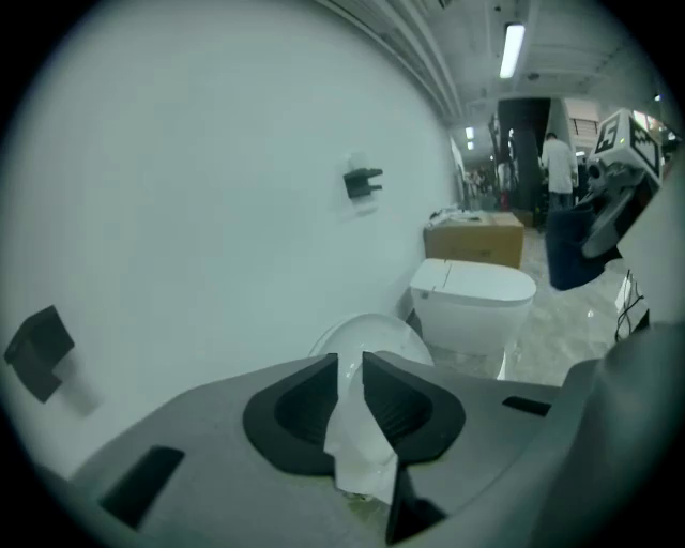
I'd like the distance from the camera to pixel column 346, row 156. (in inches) 23.8 in
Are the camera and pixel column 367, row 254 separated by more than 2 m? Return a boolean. false
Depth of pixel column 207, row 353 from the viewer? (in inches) 12.0 in
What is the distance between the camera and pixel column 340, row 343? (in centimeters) 22.8 cm
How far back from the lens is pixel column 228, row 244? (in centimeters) 34.3 cm
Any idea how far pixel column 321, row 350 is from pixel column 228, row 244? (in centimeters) 34.1 cm
